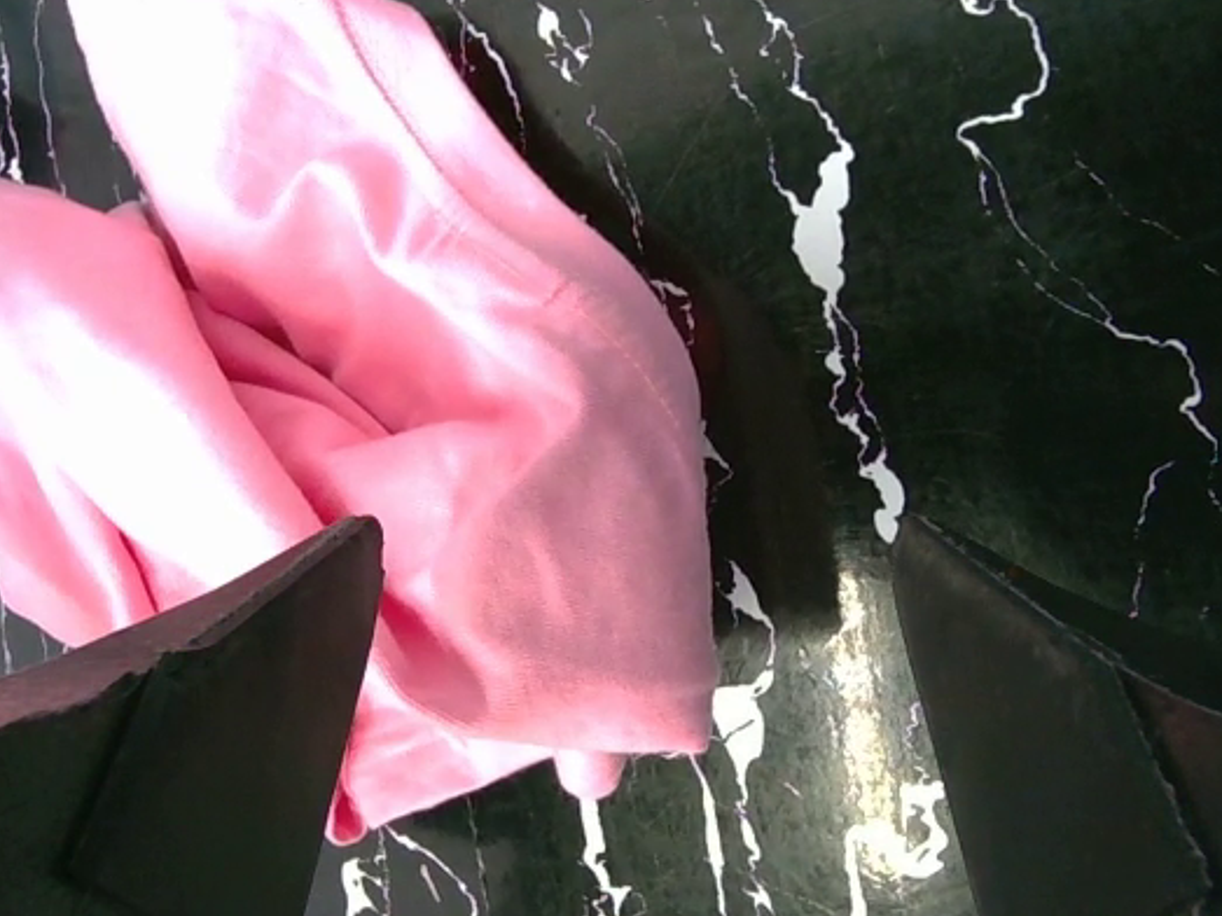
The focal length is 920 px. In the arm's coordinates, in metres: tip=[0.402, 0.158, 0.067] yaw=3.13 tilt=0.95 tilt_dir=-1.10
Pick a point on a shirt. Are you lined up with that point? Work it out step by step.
Shirt: at (473, 438)
Where the gripper would land if lowered straight down: (709, 520)
Error right in the picture ≈ -0.038 m
Error up in the picture ≈ 0.016 m
Picture right, in the arm's axes = (cos(yaw), sin(yaw)) = (cos(3.13), sin(3.13)) = (-1.000, 0.012)
Picture up, in the arm's axes = (-sin(yaw), cos(yaw)) = (-0.012, -1.000)
Move = error right * picture right + error up * picture up = -0.038 * (-1.000, 0.012) + 0.016 * (-0.012, -1.000) = (0.038, -0.016) m
New position = tip + move = (0.402, 0.158) + (0.038, -0.016) = (0.440, 0.142) m
Distance to move = sqrt(0.038^2 + (-0.016)^2) = 0.041 m
Lined up (within 0.02 m)? 0.041 >= 0.02, so no
